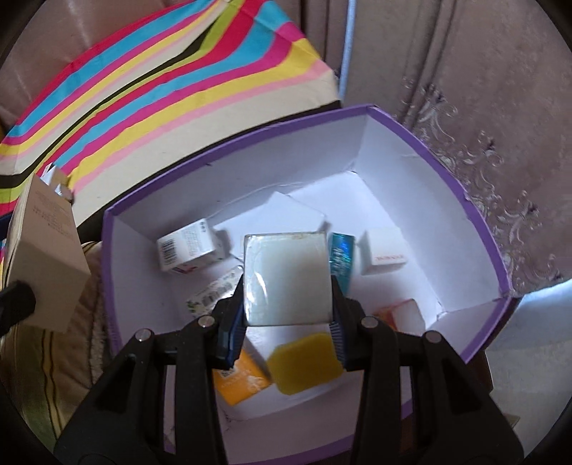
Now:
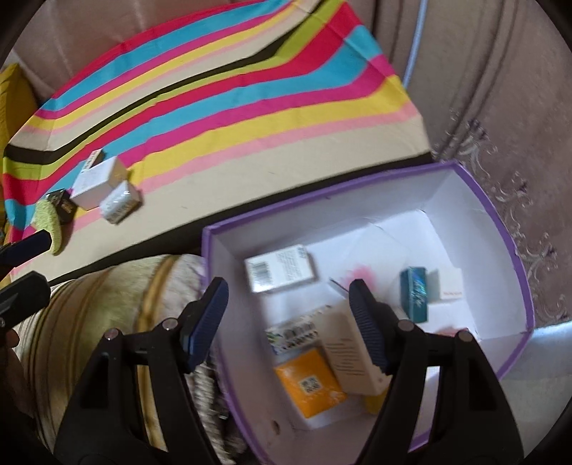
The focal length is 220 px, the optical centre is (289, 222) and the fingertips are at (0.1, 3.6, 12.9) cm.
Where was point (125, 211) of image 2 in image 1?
[58, 210]
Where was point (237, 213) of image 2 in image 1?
[128, 193]
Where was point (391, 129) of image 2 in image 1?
[296, 88]
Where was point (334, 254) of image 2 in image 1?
[247, 227]
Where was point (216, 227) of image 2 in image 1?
[112, 208]
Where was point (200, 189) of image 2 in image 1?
[111, 179]
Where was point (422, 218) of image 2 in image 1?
[353, 180]
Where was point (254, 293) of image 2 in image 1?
[166, 272]
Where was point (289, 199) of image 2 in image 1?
[169, 170]
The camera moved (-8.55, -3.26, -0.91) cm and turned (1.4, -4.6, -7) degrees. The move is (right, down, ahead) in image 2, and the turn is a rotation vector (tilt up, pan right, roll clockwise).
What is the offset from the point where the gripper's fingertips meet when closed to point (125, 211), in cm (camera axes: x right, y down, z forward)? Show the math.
Same point in image 1: (58, 210)
Lens distortion: too large to triangulate
Depth ~ 18.8 cm
Right of the camera ~ -17.6 cm
Down from the camera ~ -1.2 cm
From the fingertips = (right, down, depth) - fingertips = (-17.6, -1.2, 18.8) - (0.1, 3.6, 12.9) = (-17.7, -4.8, 5.9) cm
Is that point where the fingertips would close? no
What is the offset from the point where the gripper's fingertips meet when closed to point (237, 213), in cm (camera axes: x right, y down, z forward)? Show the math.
Same point in image 1: (128, 193)
Lens distortion: too large to triangulate
Depth ~ 19.0 cm
Right of the camera = (x - centre x) * depth / focal length = (237 - 289) * 19.0 / 220 = -4.5 cm
Down from the camera = (y - centre y) * depth / focal length = (213 - 222) * 19.0 / 220 = -0.8 cm
From the fingertips = (right, down, depth) - fingertips = (-4.5, -0.8, 19.0) - (0.1, 3.6, 12.9) = (-4.6, -4.4, 6.1) cm
Is that point where the fingertips would close? no
